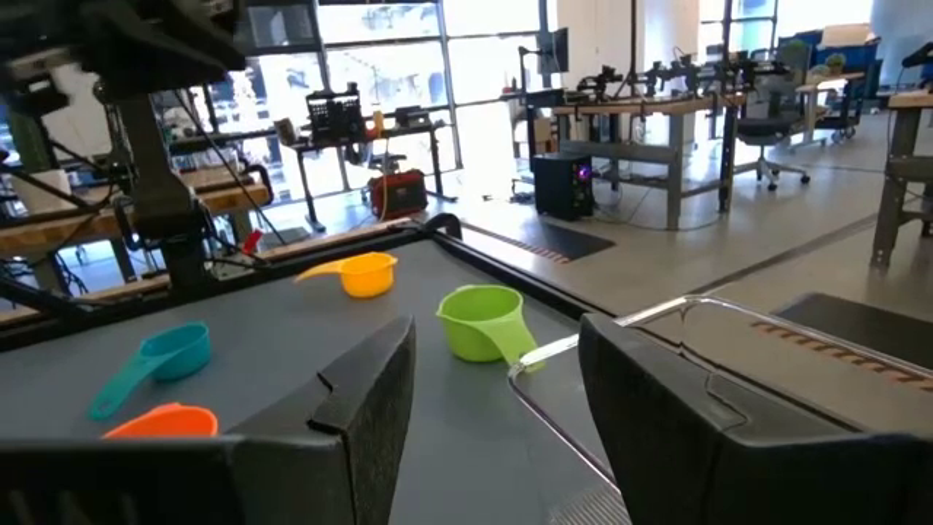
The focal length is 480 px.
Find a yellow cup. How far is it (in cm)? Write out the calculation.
Location: (365, 270)
Opposite edges: (343, 260), (351, 296)
Apparent span = sqrt((351 - 343)^2 + (296 - 260)^2) = 37 px
True span: about 4.9 cm
Depth = focal length * true span / apparent span = 480 * 4.9 / 37 = 63.6 cm
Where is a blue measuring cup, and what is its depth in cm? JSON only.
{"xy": [172, 355], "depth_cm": 46.1}
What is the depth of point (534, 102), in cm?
438.0
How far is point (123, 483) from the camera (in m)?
0.036
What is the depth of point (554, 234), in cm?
373.2
